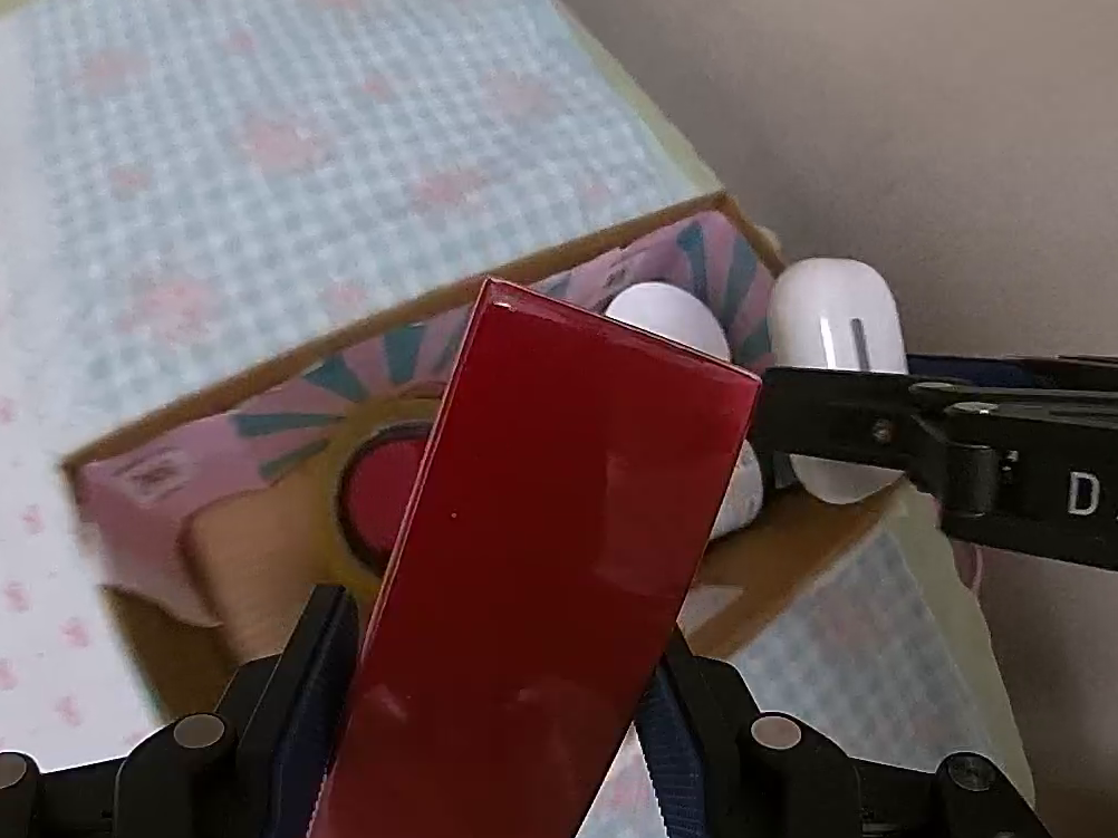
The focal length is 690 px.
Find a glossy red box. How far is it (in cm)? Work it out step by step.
Location: (585, 443)
Edge pixels: (385, 578), (652, 669)
Apparent span = sqrt((652 - 385)**2 + (669 - 578)**2) = 282 px
Real span ~ 4.0 cm
Depth = focal length * real span / apparent span = 690 * 4.0 / 282 = 9.8 cm
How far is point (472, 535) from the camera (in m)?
0.091
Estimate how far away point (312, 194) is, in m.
0.352
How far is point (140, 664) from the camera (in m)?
0.186
